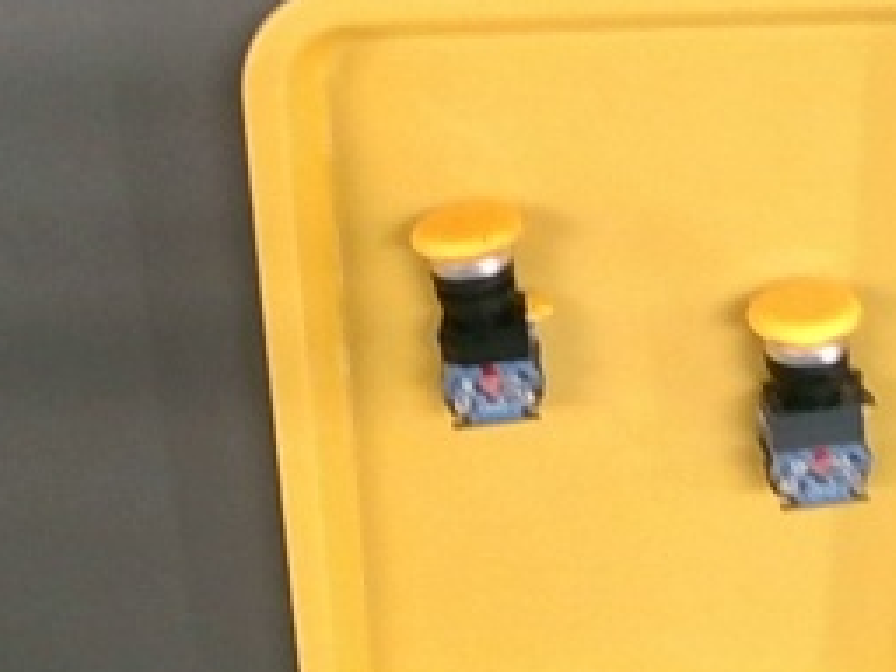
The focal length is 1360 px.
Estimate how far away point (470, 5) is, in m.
0.44
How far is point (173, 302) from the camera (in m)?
0.52
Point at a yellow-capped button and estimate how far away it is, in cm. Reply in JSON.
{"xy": [813, 309], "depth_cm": 47.4}
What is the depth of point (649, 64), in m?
0.47
